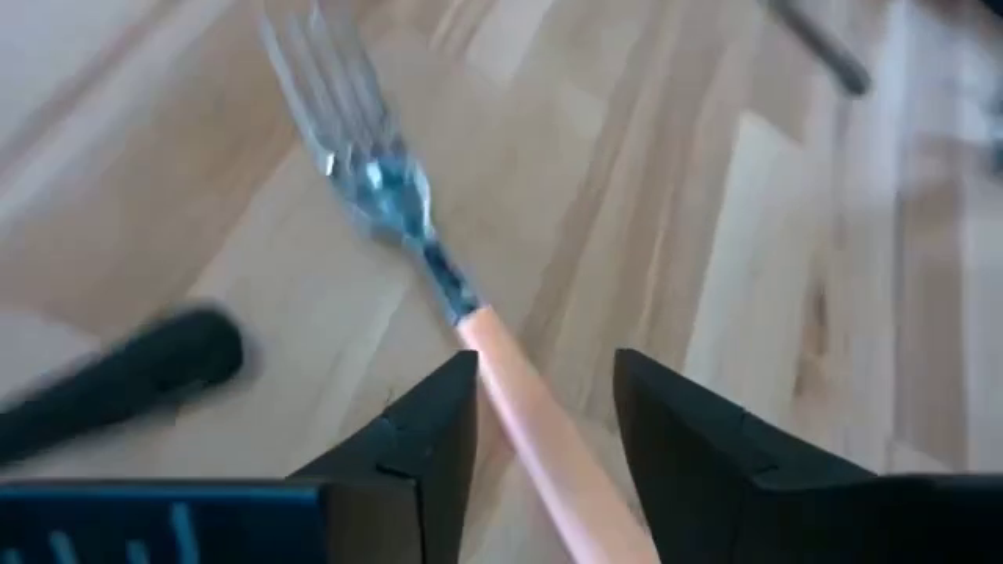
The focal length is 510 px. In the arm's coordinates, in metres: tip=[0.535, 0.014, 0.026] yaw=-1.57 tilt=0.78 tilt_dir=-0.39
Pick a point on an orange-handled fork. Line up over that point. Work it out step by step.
Orange-handled fork: at (517, 390)
Going straight down, the gripper lands at: (514, 390)
Error right in the picture: about 0.001 m
Error up in the picture: about 0.000 m
Picture right, in the arm's axes = (cos(yaw), sin(yaw)) = (cos(-1.57), sin(-1.57)) = (0.001, -1.000)
Picture up, in the arm's axes = (-sin(yaw), cos(yaw)) = (1.000, 0.001)
Move = error right * picture right + error up * picture up = 0.001 * (0.001, -1.000) + 0.000 * (1.000, 0.001) = (0.000, -0.001) m
New position = tip + move = (0.535, 0.014) + (0.000, -0.001) = (0.535, 0.013) m
Distance to move = sqrt(0.000^2 + (-0.001)^2) = 0.001 m
Lined up to begin with (within 0.02 m)? 0.001 < 0.02, so yes
